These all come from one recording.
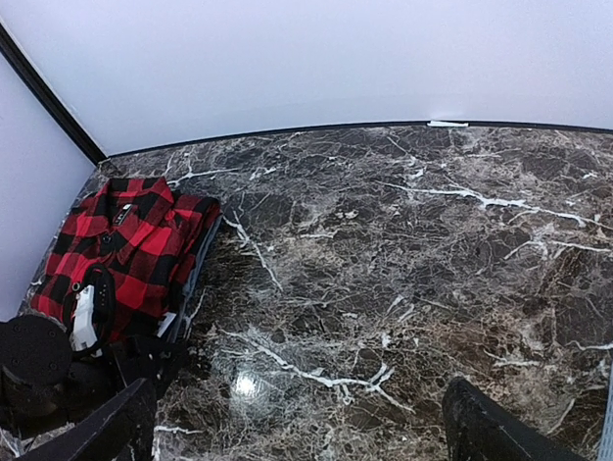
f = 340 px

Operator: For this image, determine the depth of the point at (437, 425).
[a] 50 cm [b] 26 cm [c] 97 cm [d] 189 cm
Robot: [b] 26 cm
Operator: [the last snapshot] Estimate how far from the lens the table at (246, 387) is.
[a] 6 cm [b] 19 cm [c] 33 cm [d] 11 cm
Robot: [c] 33 cm
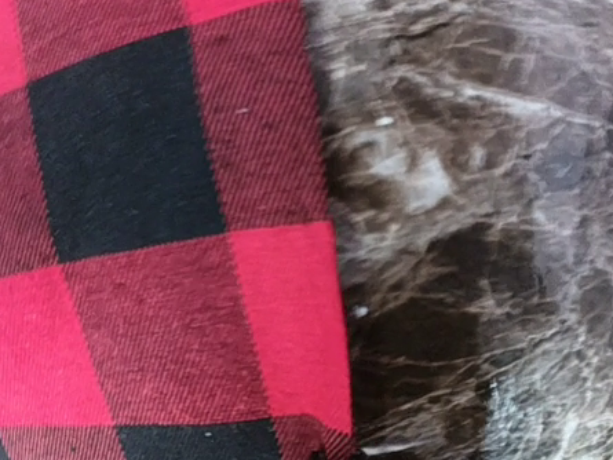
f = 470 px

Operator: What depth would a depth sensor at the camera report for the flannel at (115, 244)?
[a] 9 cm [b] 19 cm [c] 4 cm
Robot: [a] 9 cm
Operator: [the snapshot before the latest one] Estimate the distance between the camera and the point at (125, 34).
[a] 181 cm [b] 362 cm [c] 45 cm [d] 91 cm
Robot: [c] 45 cm
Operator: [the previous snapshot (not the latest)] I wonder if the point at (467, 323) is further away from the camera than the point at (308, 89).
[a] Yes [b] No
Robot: [b] No
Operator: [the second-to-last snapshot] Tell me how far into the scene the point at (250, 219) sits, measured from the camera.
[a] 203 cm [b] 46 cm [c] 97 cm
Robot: [b] 46 cm
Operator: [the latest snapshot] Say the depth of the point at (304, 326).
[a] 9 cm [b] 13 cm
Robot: [a] 9 cm
